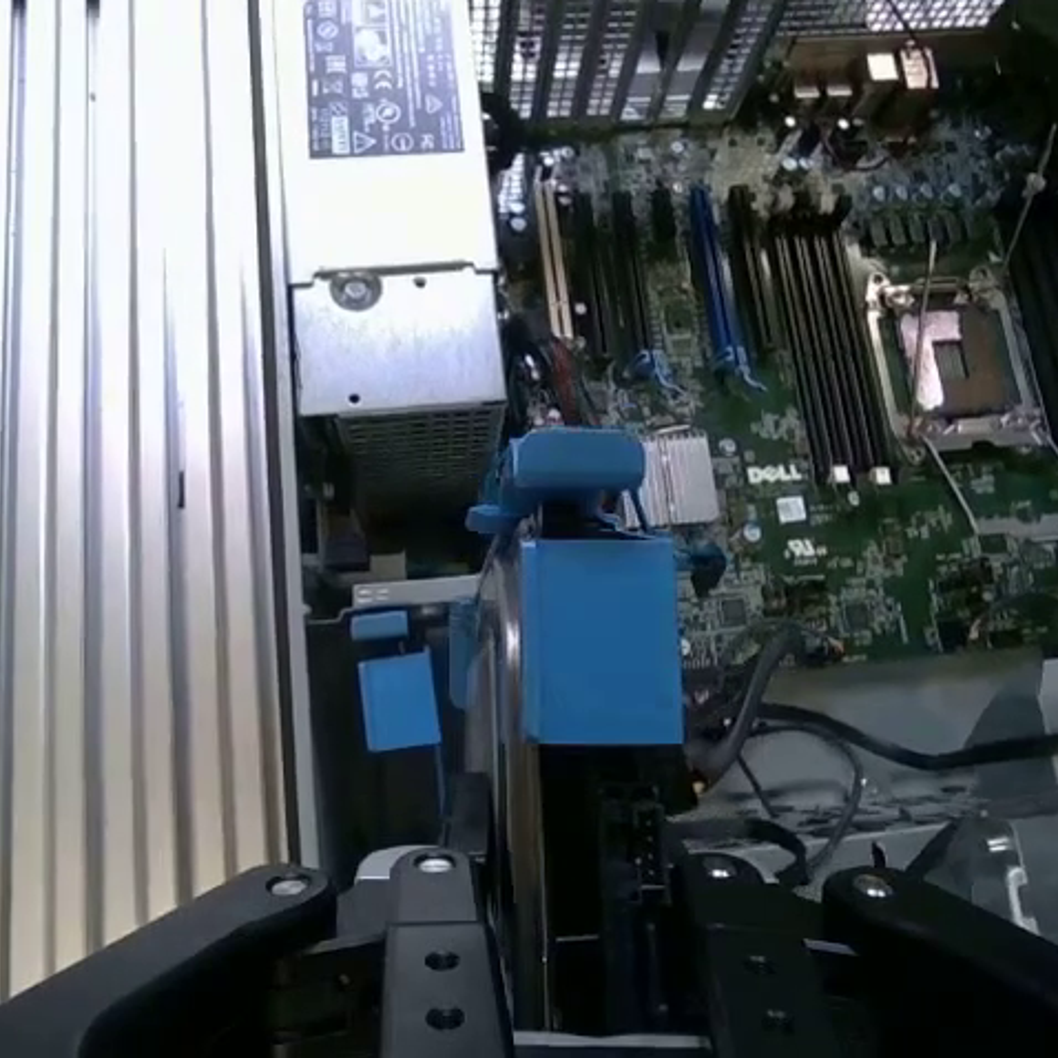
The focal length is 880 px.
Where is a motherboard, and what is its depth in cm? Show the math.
Position in the image: (735, 288)
Opposite edges: (813, 117), (862, 657)
Apparent span = √((862 − 813)² + (657 − 117)²) = 542 px
Real span ≈ 27.8 cm
Depth = focal length × real span / apparent span = 880 × 27.8 / 542 = 45.1 cm
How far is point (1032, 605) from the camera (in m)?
0.410
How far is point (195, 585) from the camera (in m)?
0.412
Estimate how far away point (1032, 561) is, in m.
0.416
